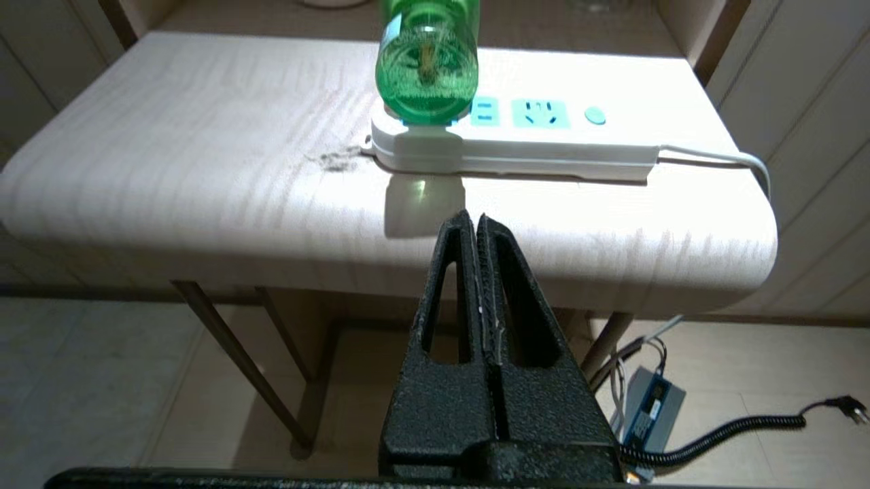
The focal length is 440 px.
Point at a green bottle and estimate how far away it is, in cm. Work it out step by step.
Location: (427, 55)
Edge pixels: (377, 60), (477, 63)
Apparent span = √((477 − 377)² + (63 − 60)²) = 100 px
True span ≈ 4.2 cm
Depth = focal length × true span ÷ apparent span = 440 × 4.2 ÷ 100 = 18.5 cm
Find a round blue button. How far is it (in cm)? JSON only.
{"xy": [593, 113], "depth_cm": 27.0}
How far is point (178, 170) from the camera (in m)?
0.287
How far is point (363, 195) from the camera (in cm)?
27.4
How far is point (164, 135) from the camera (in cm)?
30.9
